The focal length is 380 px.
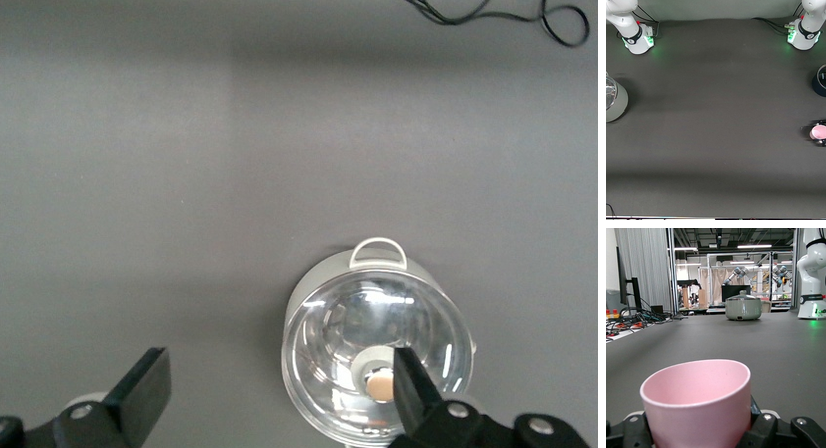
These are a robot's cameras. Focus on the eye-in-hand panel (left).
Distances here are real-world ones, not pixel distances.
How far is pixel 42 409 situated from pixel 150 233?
14.50 inches

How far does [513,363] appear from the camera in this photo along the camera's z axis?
0.606m

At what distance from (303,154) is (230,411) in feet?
1.453

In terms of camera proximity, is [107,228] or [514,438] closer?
[514,438]

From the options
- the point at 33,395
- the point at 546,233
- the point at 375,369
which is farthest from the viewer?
the point at 33,395

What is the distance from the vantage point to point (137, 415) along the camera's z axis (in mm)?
122

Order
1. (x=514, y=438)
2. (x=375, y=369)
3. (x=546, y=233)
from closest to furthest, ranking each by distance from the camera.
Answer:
(x=514, y=438)
(x=375, y=369)
(x=546, y=233)

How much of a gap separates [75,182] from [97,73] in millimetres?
170

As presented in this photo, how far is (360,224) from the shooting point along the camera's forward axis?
58.6cm

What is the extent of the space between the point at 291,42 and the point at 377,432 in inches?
21.58

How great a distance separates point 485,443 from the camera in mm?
96

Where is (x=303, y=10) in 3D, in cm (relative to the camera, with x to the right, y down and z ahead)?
(0.7, -31.1, 55.0)

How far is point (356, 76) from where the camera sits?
55.9 cm

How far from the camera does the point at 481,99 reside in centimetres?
55.7

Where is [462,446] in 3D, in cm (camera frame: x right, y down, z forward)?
(3.9, 5.3, 8.9)

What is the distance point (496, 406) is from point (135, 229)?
653 millimetres

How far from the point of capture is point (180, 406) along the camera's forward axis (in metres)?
0.636

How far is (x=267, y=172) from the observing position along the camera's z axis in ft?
1.905

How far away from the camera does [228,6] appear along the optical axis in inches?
21.76

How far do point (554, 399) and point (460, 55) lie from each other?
56.7 cm

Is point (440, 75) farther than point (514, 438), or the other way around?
point (440, 75)

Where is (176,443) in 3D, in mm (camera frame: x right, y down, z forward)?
(-209, 377, 645)
